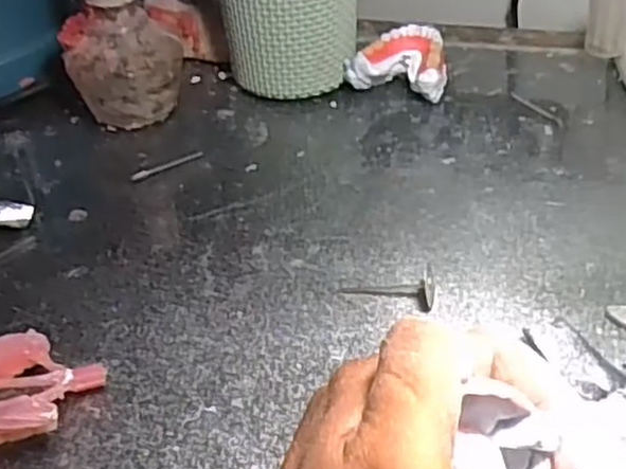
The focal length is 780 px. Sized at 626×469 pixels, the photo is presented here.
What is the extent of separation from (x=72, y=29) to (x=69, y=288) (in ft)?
0.612

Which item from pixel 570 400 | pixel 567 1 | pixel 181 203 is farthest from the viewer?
pixel 567 1

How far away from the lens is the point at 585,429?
30.7cm

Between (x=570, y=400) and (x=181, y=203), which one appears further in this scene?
(x=181, y=203)

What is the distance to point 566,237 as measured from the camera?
40.5cm

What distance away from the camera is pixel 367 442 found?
19.9 centimetres

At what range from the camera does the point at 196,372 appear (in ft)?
1.128

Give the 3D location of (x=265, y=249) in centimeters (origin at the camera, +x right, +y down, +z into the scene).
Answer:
(-2.5, 0.8, 41.0)

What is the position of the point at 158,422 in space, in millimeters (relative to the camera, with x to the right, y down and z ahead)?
(-64, 78, 322)

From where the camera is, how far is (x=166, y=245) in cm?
41.5

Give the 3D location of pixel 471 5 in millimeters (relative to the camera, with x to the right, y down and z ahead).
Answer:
(129, -186, 638)

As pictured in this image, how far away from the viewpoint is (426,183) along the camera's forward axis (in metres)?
0.450

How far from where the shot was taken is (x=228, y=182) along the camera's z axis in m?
0.464

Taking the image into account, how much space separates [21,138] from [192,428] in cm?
28.0

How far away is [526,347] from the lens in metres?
0.345

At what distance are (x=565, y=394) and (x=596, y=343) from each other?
0.036 metres

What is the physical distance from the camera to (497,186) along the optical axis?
17.46 inches

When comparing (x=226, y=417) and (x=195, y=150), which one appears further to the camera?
(x=195, y=150)

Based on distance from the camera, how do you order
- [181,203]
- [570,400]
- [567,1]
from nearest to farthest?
[570,400] → [181,203] → [567,1]

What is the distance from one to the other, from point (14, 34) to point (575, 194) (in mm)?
387

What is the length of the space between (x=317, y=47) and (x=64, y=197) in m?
0.187

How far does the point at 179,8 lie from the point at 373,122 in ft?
0.602

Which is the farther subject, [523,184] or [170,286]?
[523,184]
